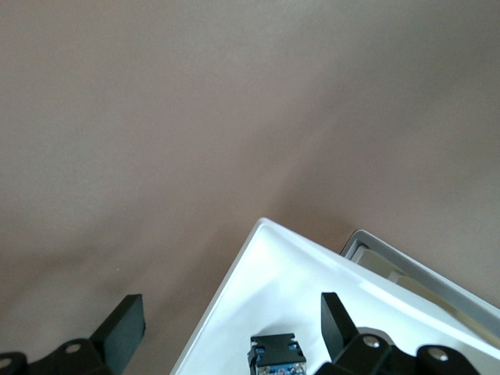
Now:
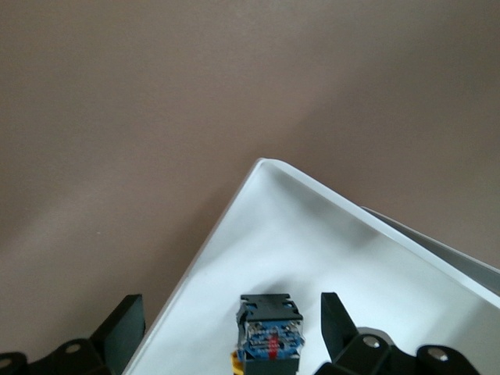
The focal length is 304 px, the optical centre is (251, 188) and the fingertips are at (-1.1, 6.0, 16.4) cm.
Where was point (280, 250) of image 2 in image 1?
[284, 296]
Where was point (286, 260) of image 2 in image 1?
[290, 304]
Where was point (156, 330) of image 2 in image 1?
[178, 372]
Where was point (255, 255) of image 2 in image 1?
[261, 302]
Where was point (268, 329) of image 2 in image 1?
[276, 372]
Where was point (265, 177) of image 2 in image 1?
[266, 236]
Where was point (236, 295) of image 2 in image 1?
[246, 339]
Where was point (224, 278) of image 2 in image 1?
[235, 324]
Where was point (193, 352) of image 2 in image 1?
out of view
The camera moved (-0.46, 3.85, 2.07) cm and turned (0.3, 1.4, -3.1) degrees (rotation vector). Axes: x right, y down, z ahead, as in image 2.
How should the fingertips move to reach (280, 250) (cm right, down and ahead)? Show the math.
In image 1: (284, 296)
Lens distortion: small
Without the rotation = (284, 296) rotated by (-0.3, -1.4, 3.1) degrees = (271, 299)
Parallax in y = 299 - 250 = 49 px
Pixels from centre = 299 - 188 = 111 px
Depth = (focal length × move down - pixels from centre × move ahead) / parallax = (304 × 3.85 - 111 × 2.07) / 49 = (1170.4 - 229.77) / 49 = 940.63 / 49 = 19.2 cm
Right of the camera = (x - centre x) × depth / focal length = (280 - 251) × 19.2 / 304 = 1.8 cm
Down from the camera = (y - centre y) × depth / focal length = (250 - 188) × 19.2 / 304 = 3.9 cm
Offset = (right, down, depth) - fingertips = (1.8, 3.9, 19.2) - (-1.1, 6.0, 16.4) = (2.9, -2.1, 2.8) cm
Between the fingers? no
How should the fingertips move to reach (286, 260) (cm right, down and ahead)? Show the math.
In image 1: (290, 304)
Lens distortion: small
Without the rotation = (290, 304) rotated by (-0.3, -1.4, 3.1) degrees = (276, 307)
Parallax in y = 307 - 260 = 47 px
Pixels from centre = 307 - 188 = 119 px
Depth = (focal length × move down - pixels from centre × move ahead) / parallax = (304 × 3.85 - 119 × 2.07) / 47 = (1170.4 - 246.33) / 47 = 924.07 / 47 = 19.7 cm
Right of the camera = (x - centre x) × depth / focal length = (286 - 251) × 19.7 / 304 = 2.3 cm
Down from the camera = (y - centre y) × depth / focal length = (260 - 188) × 19.7 / 304 = 4.7 cm
Offset = (right, down, depth) - fingertips = (2.3, 4.7, 19.7) - (-1.1, 6.0, 16.4) = (3.4, -1.3, 3.3) cm
Between the fingers? no
